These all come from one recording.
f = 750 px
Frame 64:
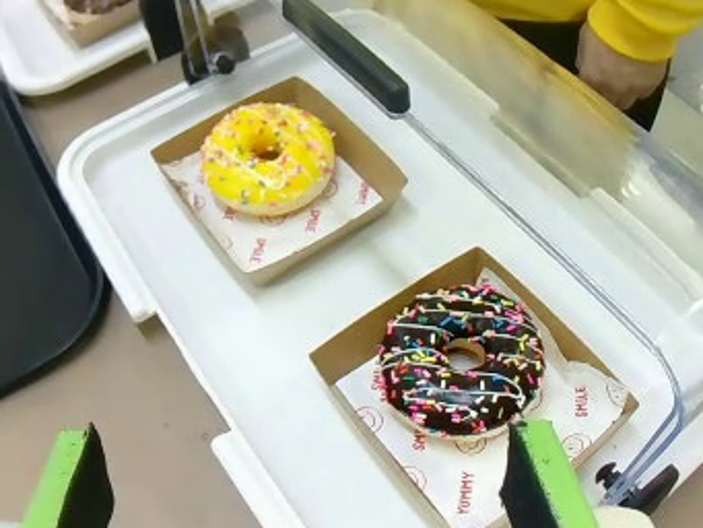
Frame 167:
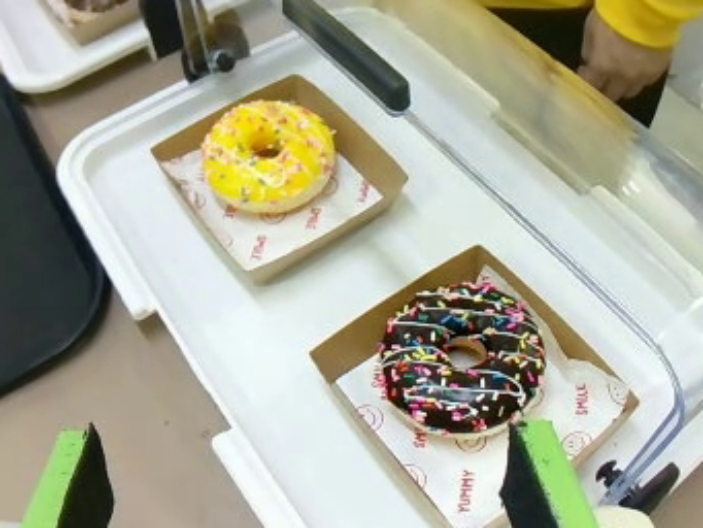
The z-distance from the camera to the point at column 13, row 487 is 41.3 cm.
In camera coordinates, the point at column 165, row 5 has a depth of 60.0 cm.
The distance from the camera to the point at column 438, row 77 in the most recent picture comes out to 35.0 cm.
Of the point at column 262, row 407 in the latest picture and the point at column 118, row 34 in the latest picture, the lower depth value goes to the point at column 262, row 407 in the latest picture.
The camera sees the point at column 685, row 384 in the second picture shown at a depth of 26.7 cm.
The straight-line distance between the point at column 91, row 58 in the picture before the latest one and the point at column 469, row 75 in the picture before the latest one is 38.6 cm.
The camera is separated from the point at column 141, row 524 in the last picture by 40.0 cm.
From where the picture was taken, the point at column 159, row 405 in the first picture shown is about 44.3 cm away.
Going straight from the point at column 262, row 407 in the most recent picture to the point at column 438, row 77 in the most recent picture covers 21.4 cm.
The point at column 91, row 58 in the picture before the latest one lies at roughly 60.2 cm from the camera.
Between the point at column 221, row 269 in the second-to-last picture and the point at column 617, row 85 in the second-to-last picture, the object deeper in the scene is the point at column 617, row 85 in the second-to-last picture.
